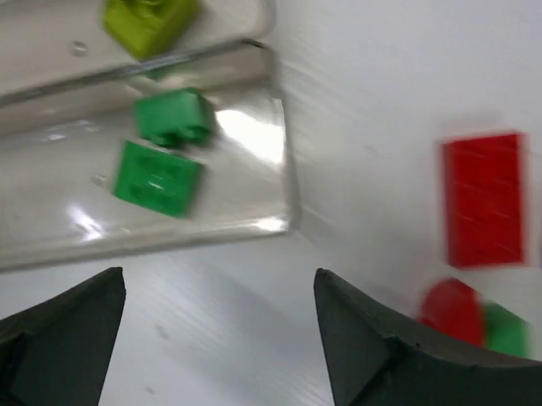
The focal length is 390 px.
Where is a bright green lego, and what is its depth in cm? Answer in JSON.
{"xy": [146, 22], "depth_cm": 19.4}
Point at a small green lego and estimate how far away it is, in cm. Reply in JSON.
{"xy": [172, 117], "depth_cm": 19.1}
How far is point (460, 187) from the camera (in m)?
0.185
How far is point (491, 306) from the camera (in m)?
0.199
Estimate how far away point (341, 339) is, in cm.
11.2
